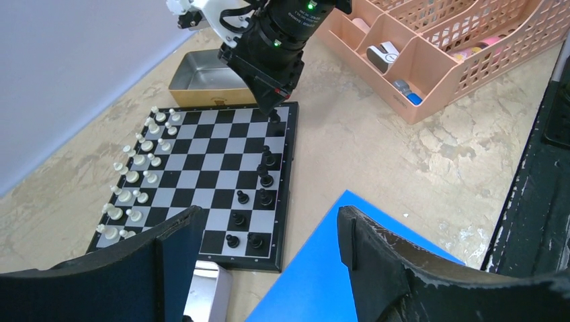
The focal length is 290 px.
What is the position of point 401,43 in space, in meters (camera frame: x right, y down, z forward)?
(0.184, -0.198, 0.471)

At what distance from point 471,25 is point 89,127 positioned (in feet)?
2.397

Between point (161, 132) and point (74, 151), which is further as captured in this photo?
point (74, 151)

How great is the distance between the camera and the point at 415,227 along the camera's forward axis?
368mm

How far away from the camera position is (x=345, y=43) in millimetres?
518

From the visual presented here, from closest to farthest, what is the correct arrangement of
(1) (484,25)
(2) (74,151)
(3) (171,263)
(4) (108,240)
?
(3) (171,263) → (4) (108,240) → (1) (484,25) → (2) (74,151)

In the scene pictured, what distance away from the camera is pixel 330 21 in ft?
1.762

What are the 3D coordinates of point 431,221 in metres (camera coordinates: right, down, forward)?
(0.182, 0.074, 0.368)

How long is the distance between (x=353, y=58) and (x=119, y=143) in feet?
1.507

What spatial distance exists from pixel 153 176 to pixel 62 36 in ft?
1.054

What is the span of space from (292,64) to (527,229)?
346 mm

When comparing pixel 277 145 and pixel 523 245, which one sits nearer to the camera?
pixel 523 245

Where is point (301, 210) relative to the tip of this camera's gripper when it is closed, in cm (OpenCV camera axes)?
(2.5, 4.0, 25.8)

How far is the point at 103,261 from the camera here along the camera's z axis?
2.93 inches

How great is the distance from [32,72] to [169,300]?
23.84 inches

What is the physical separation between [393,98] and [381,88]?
0.104ft

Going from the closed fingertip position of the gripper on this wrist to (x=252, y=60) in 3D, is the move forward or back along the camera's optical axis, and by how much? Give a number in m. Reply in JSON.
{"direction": "forward", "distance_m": 0.183}

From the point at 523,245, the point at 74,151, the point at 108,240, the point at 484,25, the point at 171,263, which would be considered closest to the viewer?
the point at 171,263

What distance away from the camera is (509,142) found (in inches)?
16.10

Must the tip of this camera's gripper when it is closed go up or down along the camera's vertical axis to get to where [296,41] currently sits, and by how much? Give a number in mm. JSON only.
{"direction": "up", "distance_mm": 155}

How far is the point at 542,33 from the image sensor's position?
43.9 cm

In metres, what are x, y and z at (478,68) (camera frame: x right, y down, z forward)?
(0.281, -0.141, 0.424)

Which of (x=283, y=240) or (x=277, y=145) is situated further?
(x=277, y=145)

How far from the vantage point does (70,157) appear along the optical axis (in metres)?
0.537

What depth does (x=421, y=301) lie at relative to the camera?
6.3cm

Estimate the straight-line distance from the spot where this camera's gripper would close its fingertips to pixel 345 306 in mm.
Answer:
233

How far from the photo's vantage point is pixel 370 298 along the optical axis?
3.97 inches
